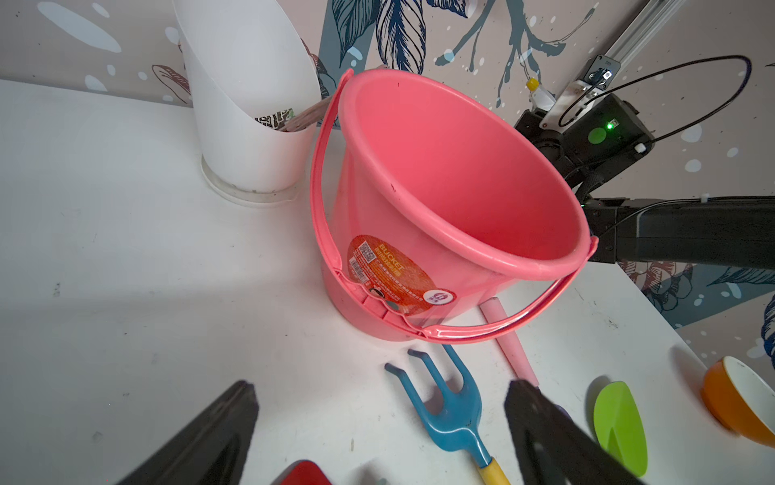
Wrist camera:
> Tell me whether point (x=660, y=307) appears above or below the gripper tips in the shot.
above
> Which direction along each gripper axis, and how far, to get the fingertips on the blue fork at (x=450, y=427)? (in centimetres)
right by 6.0, down by 16.1 and forward by 8.1
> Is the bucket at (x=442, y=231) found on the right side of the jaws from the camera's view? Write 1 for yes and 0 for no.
1
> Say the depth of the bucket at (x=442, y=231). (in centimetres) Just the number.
14.2
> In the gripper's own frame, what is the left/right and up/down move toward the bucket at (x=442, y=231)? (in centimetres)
right by 3.1 and up by 2.6
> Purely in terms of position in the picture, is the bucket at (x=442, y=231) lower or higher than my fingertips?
higher
